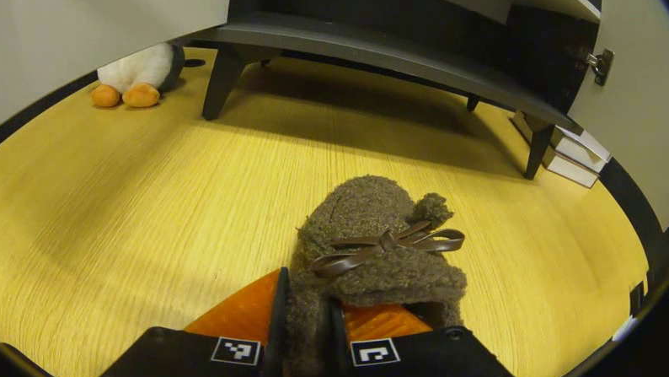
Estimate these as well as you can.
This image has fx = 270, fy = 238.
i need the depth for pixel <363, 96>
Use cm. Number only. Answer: 38.0
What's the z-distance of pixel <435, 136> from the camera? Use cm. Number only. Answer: 33.4
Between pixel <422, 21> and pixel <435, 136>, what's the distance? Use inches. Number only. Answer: 9.9
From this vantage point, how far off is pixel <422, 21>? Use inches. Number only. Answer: 14.4
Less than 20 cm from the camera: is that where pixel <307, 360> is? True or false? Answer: True.
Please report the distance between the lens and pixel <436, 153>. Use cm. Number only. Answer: 29.9
